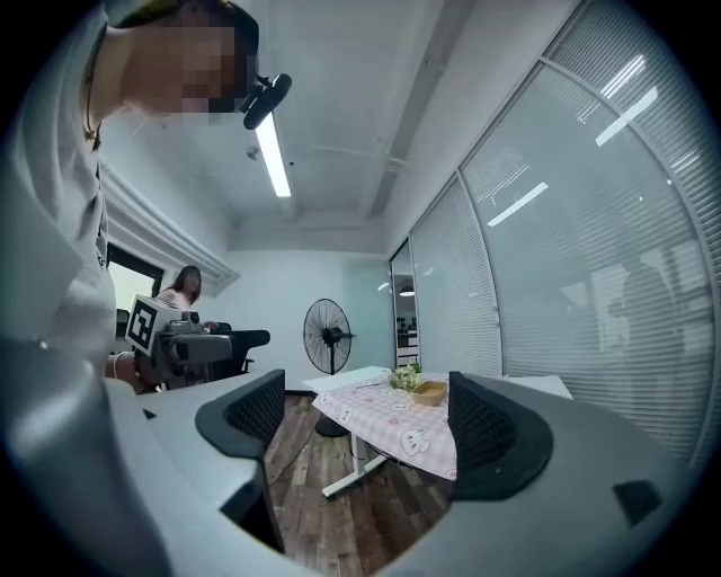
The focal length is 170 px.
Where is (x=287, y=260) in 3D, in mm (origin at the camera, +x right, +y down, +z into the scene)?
(-1335, -505, 2909)

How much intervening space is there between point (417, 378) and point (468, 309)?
75.3 centimetres

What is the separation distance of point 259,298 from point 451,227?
2949 millimetres

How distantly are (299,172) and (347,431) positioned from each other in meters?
3.539

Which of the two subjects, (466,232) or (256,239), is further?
(256,239)

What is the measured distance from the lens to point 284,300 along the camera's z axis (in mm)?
2716

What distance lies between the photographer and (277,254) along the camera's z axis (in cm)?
291.7

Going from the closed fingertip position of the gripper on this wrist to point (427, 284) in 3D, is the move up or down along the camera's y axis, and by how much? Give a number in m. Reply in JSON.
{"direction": "up", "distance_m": 0.102}

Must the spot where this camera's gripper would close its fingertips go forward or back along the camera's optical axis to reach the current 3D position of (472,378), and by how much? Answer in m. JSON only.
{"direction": "back", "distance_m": 0.037}

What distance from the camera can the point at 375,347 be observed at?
8.995 ft

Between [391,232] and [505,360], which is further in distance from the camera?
[391,232]

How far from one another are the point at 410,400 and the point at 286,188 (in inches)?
98.27

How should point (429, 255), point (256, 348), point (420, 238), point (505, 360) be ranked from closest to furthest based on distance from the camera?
1. point (505, 360)
2. point (429, 255)
3. point (420, 238)
4. point (256, 348)

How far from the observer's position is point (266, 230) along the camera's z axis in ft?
9.911

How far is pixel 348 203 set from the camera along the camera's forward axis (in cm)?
320.3

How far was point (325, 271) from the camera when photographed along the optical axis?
2.957 metres

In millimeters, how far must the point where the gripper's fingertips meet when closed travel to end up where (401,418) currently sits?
558

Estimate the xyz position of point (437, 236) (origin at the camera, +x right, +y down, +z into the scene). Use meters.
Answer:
(0.787, -0.549, 1.643)

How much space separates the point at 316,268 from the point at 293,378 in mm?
1874

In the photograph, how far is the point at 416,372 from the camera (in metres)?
0.875

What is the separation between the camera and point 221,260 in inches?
82.94

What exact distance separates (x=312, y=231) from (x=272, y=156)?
174.8cm

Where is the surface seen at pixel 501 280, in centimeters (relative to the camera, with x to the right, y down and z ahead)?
(87.9, -5.6, 89.3)

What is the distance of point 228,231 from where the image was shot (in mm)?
2785

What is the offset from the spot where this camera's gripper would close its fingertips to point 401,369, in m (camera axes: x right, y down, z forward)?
(0.221, 0.379, 0.749)

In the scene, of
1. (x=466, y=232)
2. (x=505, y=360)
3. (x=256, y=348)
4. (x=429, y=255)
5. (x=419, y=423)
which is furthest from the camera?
(x=256, y=348)

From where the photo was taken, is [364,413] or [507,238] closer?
[364,413]
